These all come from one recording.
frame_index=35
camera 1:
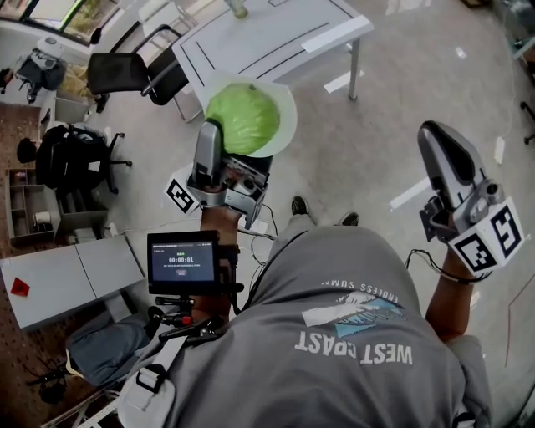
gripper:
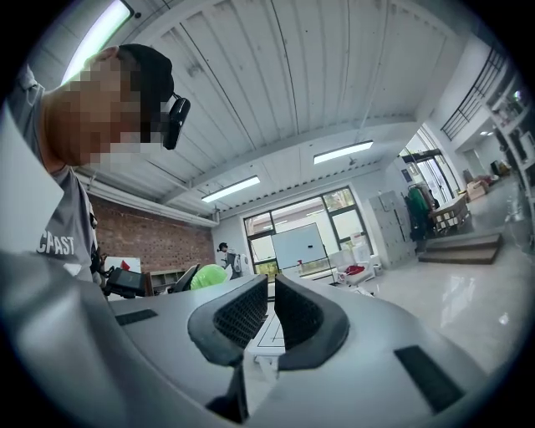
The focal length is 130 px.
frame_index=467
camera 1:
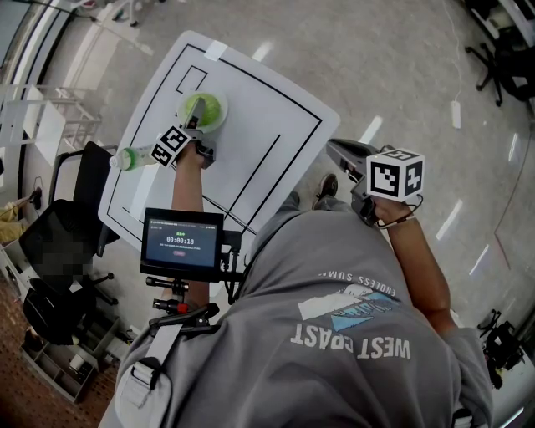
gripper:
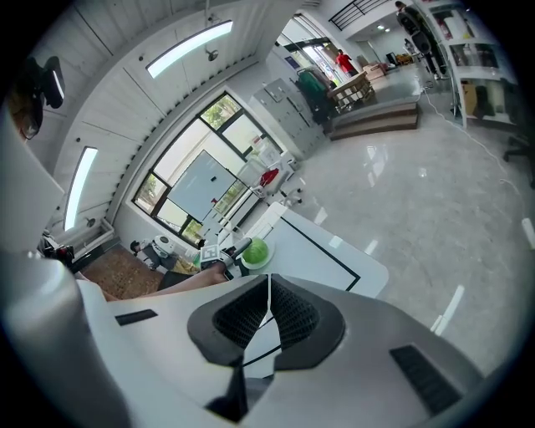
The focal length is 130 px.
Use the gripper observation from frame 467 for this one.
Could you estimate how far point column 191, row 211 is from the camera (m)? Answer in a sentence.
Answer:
As far as I can tell, point column 191, row 211 is 2.31 metres from the camera.
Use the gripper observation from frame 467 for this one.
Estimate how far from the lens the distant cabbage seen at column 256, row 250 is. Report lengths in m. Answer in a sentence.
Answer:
The distant cabbage seen at column 256, row 250 sits 0.44 metres from the camera.
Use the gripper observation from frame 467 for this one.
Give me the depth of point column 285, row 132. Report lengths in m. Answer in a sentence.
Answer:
Point column 285, row 132 has a depth from the camera of 2.40 metres.
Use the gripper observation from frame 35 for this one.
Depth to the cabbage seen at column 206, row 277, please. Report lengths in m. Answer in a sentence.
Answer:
The cabbage seen at column 206, row 277 is at a depth of 0.22 metres.
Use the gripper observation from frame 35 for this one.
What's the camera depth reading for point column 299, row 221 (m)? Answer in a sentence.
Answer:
Seen from the camera, point column 299, row 221 lies at a depth of 3.71 metres.
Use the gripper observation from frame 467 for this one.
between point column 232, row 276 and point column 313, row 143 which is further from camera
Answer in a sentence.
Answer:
Between point column 232, row 276 and point column 313, row 143, the object deeper in the scene is point column 313, row 143.
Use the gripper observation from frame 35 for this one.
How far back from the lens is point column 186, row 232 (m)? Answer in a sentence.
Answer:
The distance from the camera to point column 186, row 232 is 2.95 metres.
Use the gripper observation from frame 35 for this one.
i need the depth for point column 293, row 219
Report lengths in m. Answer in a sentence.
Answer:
The camera sees point column 293, row 219 at a depth of 3.77 metres.
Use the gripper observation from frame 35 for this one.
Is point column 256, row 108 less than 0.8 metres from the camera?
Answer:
Nope
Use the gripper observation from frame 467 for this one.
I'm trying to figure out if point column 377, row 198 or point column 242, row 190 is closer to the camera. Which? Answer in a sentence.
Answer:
For point column 377, row 198 versus point column 242, row 190, closer to the camera is point column 377, row 198.
